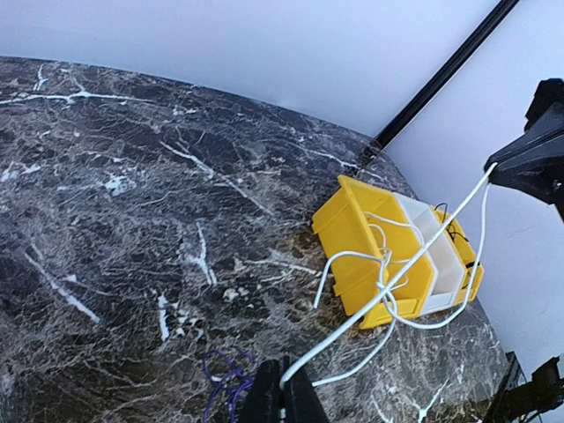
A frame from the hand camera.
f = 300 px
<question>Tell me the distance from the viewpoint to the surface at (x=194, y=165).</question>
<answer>About 14.0 inches</answer>
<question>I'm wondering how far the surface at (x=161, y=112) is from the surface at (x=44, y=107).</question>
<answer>About 6.4 inches</answer>
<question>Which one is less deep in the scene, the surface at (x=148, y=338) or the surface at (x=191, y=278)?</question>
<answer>The surface at (x=148, y=338)</answer>
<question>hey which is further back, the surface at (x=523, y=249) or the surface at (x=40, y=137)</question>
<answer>The surface at (x=523, y=249)</answer>
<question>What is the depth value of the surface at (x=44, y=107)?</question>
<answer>About 10.8 inches</answer>
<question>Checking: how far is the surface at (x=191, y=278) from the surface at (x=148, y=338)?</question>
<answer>About 2.8 inches</answer>
